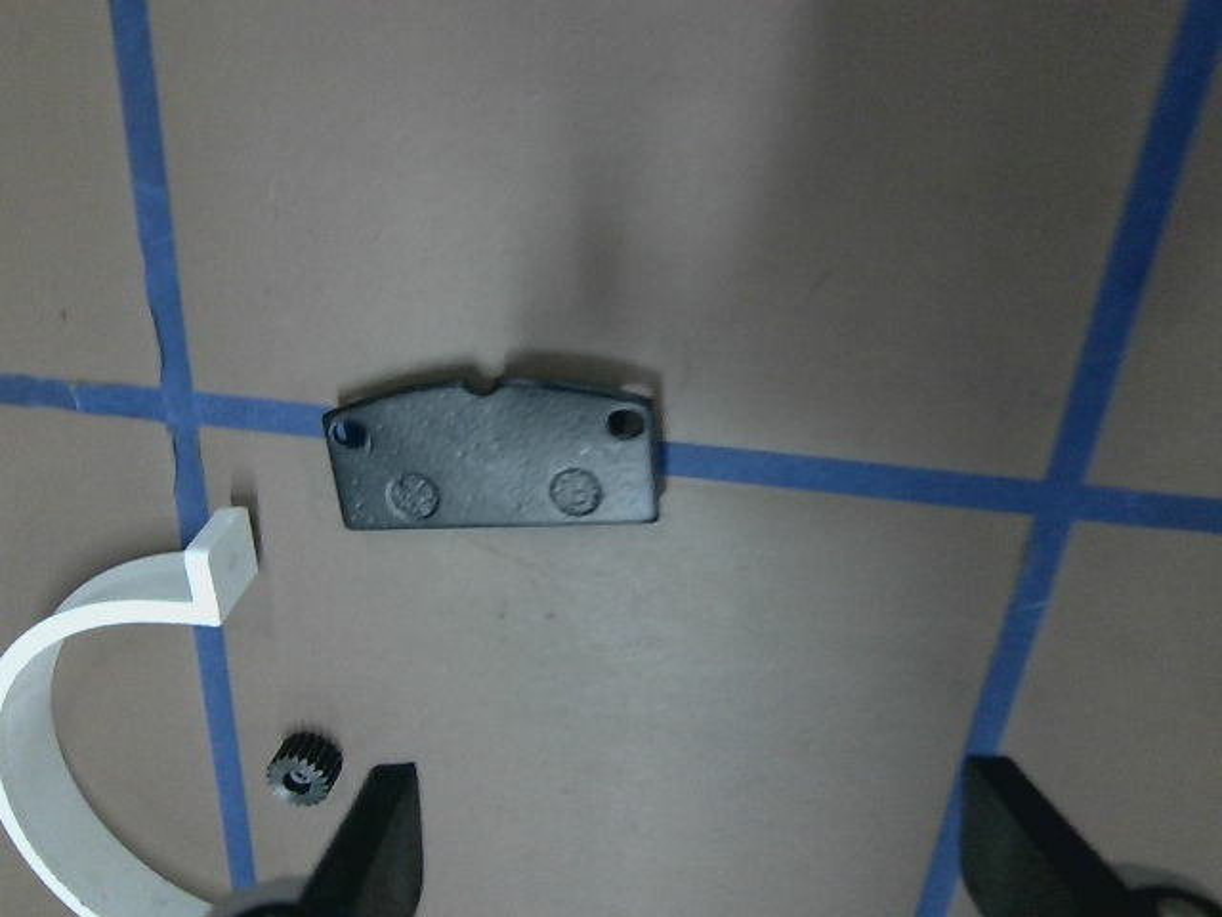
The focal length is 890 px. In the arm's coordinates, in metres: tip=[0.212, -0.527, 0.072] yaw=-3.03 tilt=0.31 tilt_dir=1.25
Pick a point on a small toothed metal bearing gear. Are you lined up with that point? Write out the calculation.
Small toothed metal bearing gear: at (302, 772)
Going straight down, the gripper lands at: (706, 541)
Offset right in the image ≈ -0.128 m
Offset up in the image ≈ -0.084 m
Image right, in the arm's axes = (cos(yaw), sin(yaw)) = (cos(-3.03), sin(-3.03)) = (-0.994, -0.111)
Image up, in the arm's axes = (-sin(yaw), cos(yaw)) = (0.111, -0.994)
Move = offset right × image right + offset up × image up = -0.128 × (-0.994, -0.111) + (-0.084) × (0.111, -0.994) = (0.118, 0.098) m
Goal = tip + move = (0.212, -0.527) + (0.118, 0.098) = (0.330, -0.429) m
Distance to move = √(0.118² + 0.098²) = 0.153 m
Lined up (within 0.02 m)? 0.153 ≥ 0.02, so no
